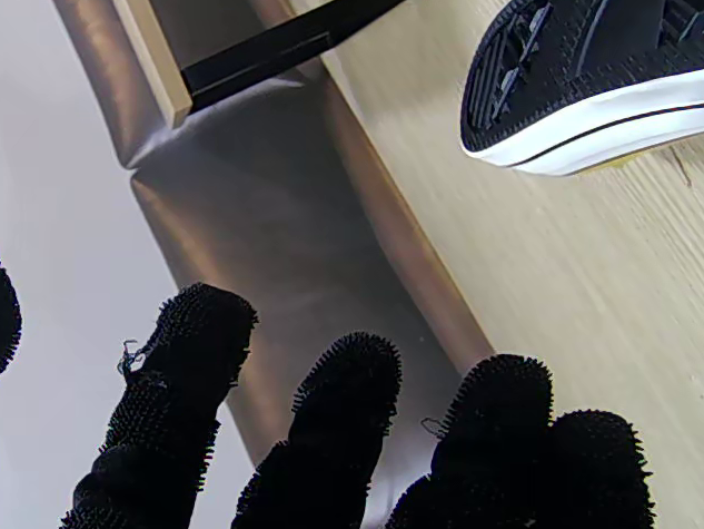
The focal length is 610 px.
Checking pixel column 423, row 265 against pixel column 225, row 81, the one with less depth is pixel column 225, row 81.
Checking pixel column 396, row 61 against pixel column 577, row 198, the one with less depth is pixel column 577, row 198.
Checking pixel column 637, row 169 against pixel column 524, row 27, the one with less depth is pixel column 524, row 27.
